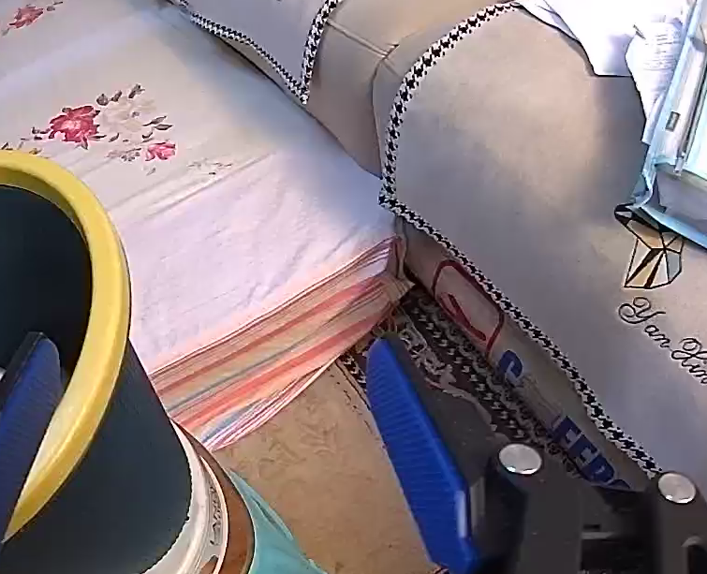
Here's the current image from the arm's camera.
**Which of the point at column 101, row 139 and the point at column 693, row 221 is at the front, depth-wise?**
point at column 693, row 221

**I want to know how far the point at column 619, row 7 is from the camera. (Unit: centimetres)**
65

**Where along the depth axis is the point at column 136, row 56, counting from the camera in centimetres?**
117

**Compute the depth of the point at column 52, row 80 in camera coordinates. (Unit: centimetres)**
115

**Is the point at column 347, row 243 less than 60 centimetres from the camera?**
nope

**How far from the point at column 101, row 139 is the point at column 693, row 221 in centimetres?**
99

